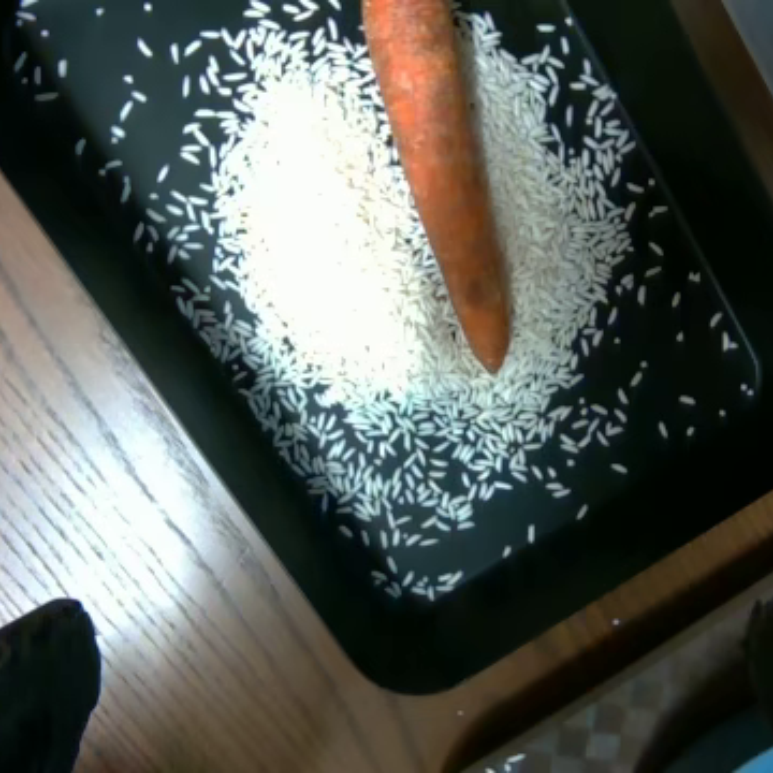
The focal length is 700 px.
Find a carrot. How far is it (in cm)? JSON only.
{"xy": [411, 35], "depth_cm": 20.4}
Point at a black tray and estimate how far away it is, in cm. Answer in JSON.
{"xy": [421, 645], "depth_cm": 25.0}
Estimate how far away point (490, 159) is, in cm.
23.8
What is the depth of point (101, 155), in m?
0.230
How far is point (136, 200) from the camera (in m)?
0.233
